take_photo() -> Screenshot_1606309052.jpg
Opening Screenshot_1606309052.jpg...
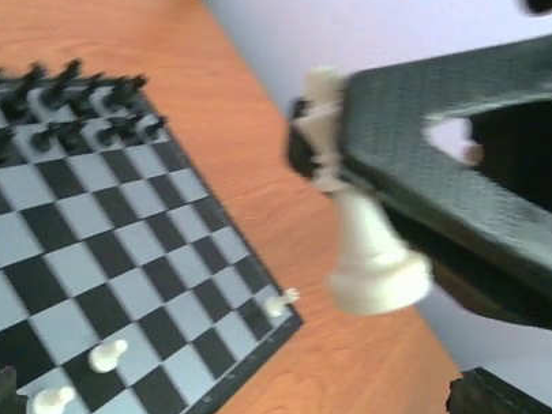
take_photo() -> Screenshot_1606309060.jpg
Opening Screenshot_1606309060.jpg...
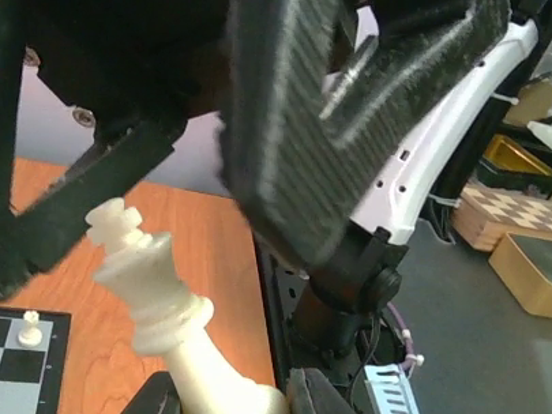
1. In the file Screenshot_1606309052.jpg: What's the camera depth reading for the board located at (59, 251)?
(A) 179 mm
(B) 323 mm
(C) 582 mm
B
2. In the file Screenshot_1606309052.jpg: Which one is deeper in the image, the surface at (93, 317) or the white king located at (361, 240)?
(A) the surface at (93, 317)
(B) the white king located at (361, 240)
A
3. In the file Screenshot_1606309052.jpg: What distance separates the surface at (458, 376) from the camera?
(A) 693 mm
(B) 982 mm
A
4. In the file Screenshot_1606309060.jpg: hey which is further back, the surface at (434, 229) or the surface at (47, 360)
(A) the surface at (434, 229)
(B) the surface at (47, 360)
A
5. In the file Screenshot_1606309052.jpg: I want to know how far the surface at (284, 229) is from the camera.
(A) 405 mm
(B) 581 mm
B
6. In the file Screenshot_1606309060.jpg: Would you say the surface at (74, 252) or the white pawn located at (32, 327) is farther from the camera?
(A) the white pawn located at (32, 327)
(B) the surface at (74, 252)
B
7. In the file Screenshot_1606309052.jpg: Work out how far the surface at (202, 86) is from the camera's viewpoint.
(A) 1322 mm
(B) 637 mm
B
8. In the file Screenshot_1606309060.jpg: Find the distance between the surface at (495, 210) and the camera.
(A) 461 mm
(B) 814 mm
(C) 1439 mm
B
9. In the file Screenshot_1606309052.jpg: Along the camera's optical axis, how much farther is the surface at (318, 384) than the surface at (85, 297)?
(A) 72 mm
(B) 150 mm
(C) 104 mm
B
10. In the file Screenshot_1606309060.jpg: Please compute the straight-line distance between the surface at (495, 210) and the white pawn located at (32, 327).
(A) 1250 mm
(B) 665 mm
B
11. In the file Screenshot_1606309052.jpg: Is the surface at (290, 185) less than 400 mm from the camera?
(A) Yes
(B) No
B
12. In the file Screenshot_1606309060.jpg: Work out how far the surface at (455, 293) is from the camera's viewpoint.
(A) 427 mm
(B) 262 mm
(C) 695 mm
C
